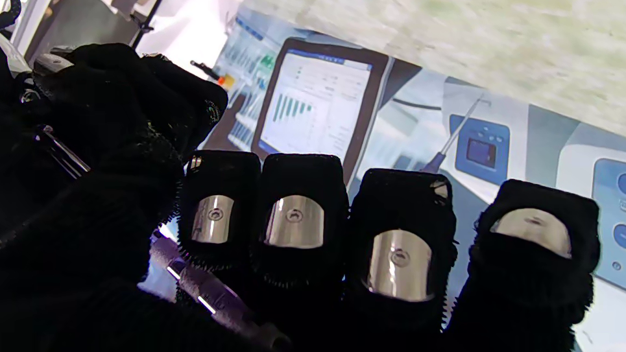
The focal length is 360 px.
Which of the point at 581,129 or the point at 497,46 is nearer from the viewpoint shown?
the point at 497,46

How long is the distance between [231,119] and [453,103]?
0.671 meters

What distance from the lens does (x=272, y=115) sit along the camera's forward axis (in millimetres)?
992

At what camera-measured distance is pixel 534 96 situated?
50.1 centimetres

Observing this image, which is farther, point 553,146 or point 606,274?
point 553,146

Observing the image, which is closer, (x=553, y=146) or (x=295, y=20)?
(x=553, y=146)

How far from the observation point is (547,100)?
1.619 ft

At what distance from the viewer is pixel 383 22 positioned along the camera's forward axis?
0.517 meters

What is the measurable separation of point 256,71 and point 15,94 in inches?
37.42

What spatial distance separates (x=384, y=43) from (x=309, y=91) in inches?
12.93

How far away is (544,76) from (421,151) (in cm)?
29.1

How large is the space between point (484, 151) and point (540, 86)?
7.20 inches

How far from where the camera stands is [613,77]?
0.338 metres

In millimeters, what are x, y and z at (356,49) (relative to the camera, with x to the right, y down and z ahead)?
(105, -309, 867)

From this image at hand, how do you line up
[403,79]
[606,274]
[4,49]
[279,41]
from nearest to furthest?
[4,49] → [606,274] → [403,79] → [279,41]

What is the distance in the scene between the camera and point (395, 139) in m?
0.736

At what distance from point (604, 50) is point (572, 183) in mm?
298

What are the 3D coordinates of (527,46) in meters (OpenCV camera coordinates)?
(0.218, -0.132, 0.367)

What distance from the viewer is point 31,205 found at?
14.1cm

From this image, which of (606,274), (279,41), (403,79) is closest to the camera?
(606,274)

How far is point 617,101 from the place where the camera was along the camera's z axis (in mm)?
383

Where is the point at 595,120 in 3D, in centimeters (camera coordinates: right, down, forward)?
(36.8, -7.2, 47.3)

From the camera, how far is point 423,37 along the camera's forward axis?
49.3 cm
